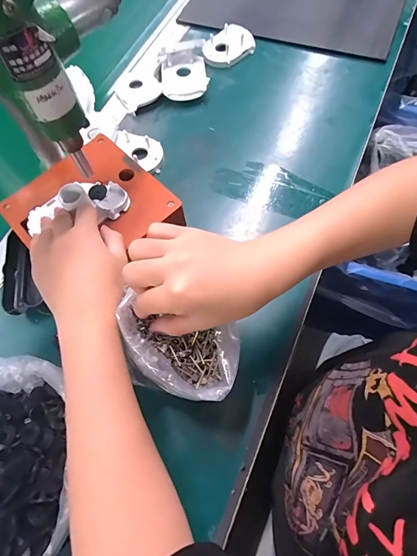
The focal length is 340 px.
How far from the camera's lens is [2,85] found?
24.2 centimetres

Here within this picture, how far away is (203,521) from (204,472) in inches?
1.52

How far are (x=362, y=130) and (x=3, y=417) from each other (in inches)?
22.16

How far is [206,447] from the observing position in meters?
0.333

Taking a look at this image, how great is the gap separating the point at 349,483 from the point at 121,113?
0.532m

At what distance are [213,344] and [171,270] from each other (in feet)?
0.297

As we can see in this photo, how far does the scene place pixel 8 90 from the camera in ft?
0.805

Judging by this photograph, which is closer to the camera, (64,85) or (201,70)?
(64,85)

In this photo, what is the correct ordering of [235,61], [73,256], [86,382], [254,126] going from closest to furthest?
[86,382], [73,256], [254,126], [235,61]

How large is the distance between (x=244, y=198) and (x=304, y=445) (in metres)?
0.295

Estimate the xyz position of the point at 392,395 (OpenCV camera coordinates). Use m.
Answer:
(0.122, 0.078, 0.226)

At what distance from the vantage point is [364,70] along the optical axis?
53.1 cm

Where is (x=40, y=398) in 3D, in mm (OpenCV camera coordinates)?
(-167, 120, 340)

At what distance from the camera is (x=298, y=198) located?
0.443m

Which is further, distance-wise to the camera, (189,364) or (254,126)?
(254,126)

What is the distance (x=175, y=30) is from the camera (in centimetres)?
58.9

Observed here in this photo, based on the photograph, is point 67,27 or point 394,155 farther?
point 394,155

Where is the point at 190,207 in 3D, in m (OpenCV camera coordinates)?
(-0.024, -0.094, 0.455)

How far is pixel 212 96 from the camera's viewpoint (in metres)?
0.512

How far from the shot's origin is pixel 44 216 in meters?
0.361

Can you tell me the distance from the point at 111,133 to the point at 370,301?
0.498 m

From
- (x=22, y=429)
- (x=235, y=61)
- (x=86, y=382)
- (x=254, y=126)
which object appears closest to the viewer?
(x=86, y=382)

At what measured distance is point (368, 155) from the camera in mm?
555
